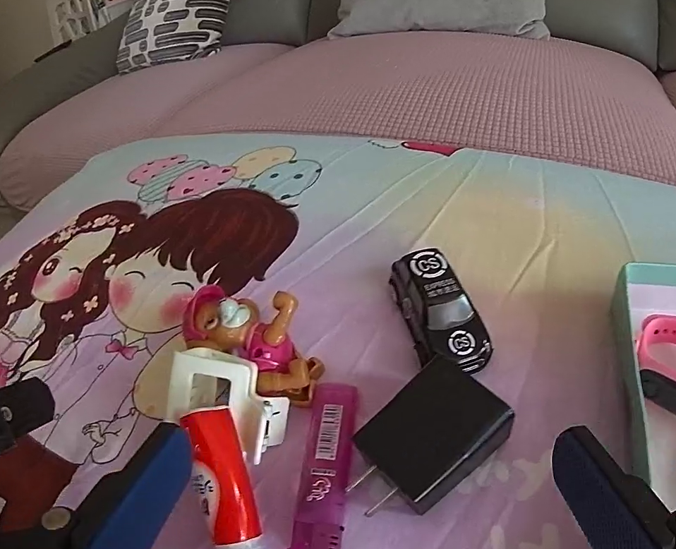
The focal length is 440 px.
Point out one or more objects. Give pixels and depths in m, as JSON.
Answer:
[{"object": "white holder", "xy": [219, 387], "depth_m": 0.168}, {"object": "black toy car", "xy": [442, 320], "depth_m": 0.191}]

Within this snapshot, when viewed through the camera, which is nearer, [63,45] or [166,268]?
[166,268]

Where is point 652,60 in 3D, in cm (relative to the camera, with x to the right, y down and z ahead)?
(61.0, -44.2, 61.7)

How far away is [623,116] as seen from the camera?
0.38 meters

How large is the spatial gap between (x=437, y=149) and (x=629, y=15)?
66.6cm

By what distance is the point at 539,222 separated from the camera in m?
0.25

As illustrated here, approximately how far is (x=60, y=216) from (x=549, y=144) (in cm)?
48.8

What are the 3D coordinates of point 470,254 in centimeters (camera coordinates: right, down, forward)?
(7.7, -1.2, 24.4)

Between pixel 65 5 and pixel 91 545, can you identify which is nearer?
pixel 91 545

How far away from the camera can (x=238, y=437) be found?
152mm

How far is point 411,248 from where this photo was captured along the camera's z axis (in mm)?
257

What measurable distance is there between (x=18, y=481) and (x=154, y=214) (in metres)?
0.23

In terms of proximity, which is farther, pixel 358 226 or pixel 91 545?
pixel 358 226

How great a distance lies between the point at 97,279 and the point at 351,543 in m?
0.26

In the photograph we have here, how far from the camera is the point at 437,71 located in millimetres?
500

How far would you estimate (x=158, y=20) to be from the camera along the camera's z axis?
893mm

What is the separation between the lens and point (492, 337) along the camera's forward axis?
201 millimetres

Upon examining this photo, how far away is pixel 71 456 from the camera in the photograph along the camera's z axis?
18.9cm
